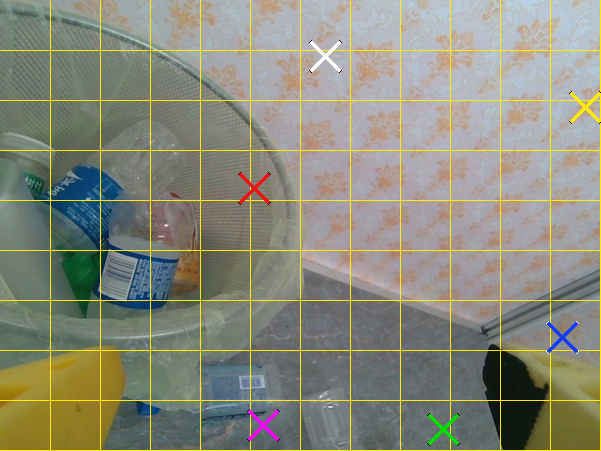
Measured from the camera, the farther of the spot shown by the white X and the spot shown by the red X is the spot shown by the white X.
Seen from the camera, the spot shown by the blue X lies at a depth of eighty-one centimetres.
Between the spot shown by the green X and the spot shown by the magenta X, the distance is thirty-six centimetres.
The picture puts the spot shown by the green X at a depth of sixty-three centimetres.
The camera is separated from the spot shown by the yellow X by fifty centimetres.
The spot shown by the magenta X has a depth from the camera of forty-seven centimetres.
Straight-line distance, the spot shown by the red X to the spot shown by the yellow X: forty-eight centimetres.
